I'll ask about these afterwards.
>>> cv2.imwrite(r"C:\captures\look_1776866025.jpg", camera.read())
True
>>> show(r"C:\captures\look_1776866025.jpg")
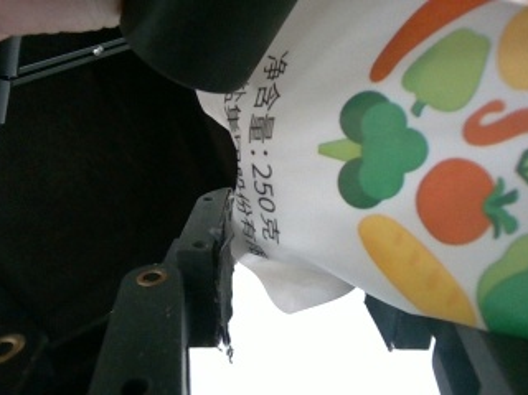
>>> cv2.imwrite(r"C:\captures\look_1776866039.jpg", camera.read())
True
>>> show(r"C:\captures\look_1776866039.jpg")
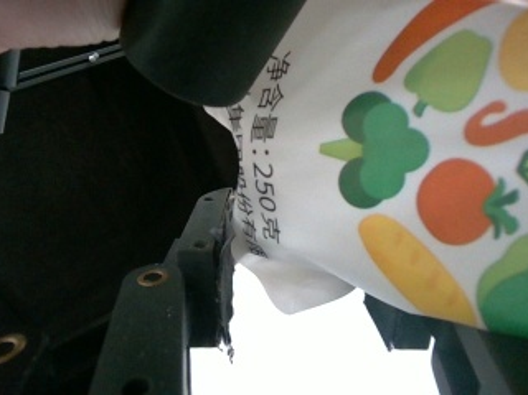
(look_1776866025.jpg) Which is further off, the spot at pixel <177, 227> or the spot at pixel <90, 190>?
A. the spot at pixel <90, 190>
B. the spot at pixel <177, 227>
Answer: B. the spot at pixel <177, 227>
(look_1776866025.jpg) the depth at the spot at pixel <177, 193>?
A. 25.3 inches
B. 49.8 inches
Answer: B. 49.8 inches
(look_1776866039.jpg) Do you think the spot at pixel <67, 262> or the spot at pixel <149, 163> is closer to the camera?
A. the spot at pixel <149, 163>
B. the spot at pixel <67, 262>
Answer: B. the spot at pixel <67, 262>
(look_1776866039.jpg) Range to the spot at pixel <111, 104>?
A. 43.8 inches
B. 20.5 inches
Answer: A. 43.8 inches
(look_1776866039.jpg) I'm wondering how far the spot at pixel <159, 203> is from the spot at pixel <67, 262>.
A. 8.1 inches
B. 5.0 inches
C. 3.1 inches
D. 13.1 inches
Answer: D. 13.1 inches
